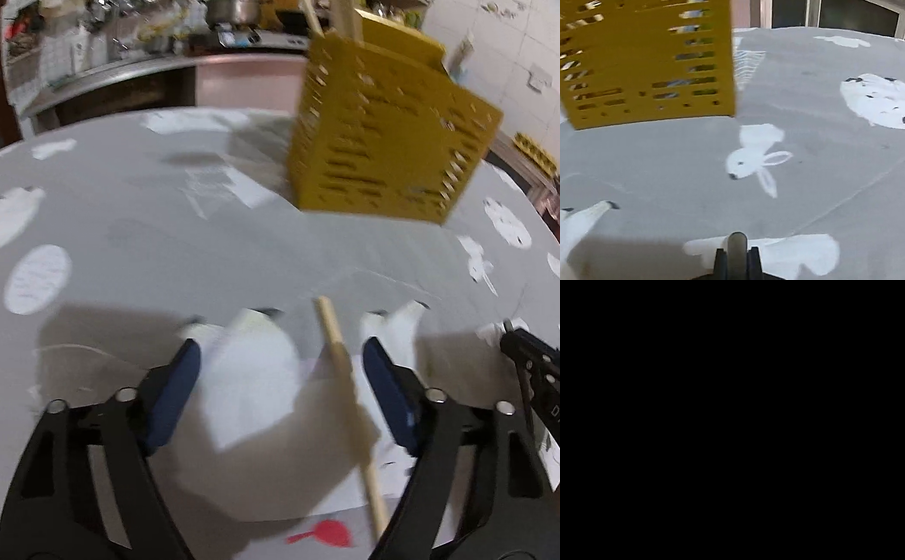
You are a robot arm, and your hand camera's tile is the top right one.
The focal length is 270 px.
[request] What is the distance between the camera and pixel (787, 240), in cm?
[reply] 13.2
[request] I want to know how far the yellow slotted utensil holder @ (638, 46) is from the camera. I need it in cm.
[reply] 17.7
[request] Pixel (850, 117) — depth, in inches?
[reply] 8.1
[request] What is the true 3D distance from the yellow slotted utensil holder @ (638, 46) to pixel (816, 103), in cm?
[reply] 14.8
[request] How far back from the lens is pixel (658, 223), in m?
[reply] 0.143
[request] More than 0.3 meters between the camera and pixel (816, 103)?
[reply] no
